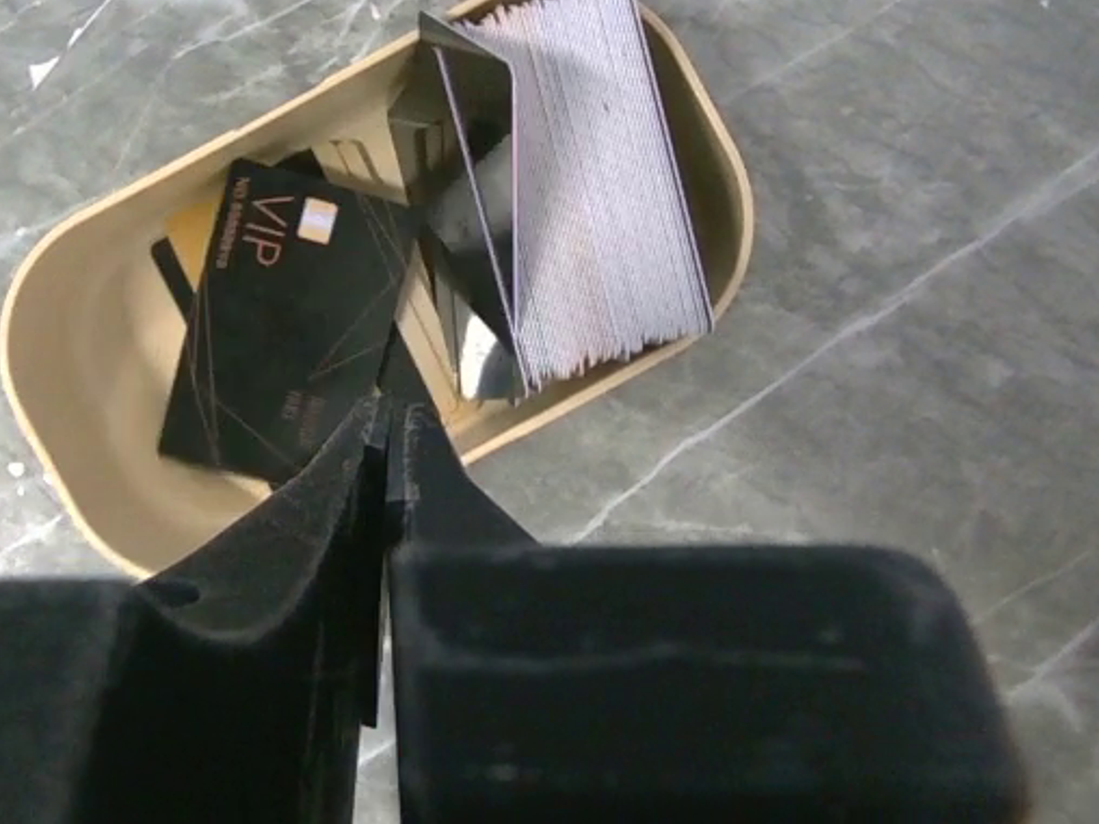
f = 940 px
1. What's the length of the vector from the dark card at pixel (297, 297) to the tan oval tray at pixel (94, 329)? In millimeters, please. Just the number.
59
